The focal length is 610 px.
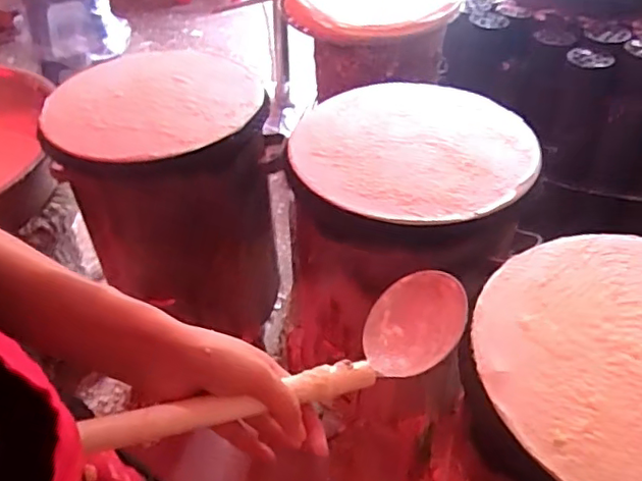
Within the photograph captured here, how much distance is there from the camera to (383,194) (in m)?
0.841

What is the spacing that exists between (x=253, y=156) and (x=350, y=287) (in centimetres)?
33.3

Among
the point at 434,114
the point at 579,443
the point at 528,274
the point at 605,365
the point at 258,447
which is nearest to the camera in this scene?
the point at 258,447

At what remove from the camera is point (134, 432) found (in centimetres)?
37.5

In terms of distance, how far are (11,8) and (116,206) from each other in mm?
1891

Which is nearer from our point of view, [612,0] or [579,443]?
[579,443]

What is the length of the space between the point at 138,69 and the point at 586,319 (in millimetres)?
891

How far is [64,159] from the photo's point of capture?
95.9 cm

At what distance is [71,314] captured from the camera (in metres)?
0.390

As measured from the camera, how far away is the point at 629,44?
53.51 inches

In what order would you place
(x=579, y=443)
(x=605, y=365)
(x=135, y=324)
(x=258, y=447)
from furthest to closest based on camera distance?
(x=605, y=365)
(x=579, y=443)
(x=258, y=447)
(x=135, y=324)

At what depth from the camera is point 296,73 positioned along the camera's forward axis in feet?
7.716

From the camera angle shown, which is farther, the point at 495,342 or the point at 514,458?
the point at 495,342

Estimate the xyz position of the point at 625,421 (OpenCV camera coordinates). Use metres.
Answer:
(0.286, 0.170, 0.569)

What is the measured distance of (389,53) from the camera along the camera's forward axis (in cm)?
122.3

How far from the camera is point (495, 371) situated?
2.022ft

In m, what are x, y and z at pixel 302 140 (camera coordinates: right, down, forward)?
(-0.030, -0.160, 0.963)

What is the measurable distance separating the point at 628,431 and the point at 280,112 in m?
1.957

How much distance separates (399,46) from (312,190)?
51.8cm

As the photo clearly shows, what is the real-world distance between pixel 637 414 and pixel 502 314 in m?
0.162

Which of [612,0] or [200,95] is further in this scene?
[612,0]

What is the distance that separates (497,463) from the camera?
59.4 centimetres

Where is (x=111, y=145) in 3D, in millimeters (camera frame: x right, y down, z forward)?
(-328, -149, 948)
